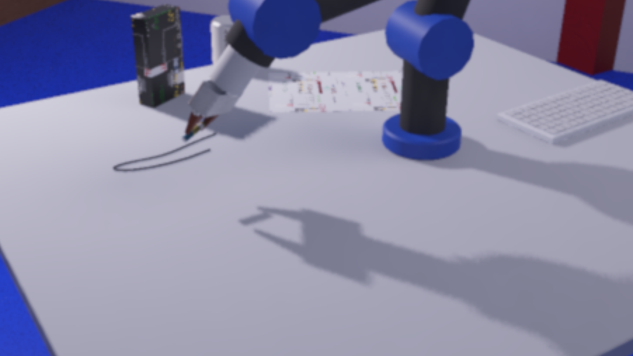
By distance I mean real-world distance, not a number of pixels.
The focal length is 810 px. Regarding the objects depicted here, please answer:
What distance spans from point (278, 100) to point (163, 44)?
250 mm

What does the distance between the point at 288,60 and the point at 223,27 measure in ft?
0.62

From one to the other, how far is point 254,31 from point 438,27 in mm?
321

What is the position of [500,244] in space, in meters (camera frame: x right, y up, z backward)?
(0.258, -0.093, -1.156)

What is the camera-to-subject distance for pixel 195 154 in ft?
4.55

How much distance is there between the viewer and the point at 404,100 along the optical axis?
1.38m

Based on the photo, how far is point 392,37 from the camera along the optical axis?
4.436ft

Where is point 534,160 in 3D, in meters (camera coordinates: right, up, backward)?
(0.367, 0.031, -1.387)

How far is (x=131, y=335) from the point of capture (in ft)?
3.18

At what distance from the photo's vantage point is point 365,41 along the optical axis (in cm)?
193.2

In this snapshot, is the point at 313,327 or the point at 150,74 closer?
the point at 313,327

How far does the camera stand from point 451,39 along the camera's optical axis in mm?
1297

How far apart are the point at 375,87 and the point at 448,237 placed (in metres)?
0.57

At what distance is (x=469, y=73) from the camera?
1747 mm

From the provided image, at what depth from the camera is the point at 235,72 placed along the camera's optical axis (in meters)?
1.19

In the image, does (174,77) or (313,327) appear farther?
(174,77)

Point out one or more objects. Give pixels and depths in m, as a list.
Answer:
- box (159,55): 1.539 m
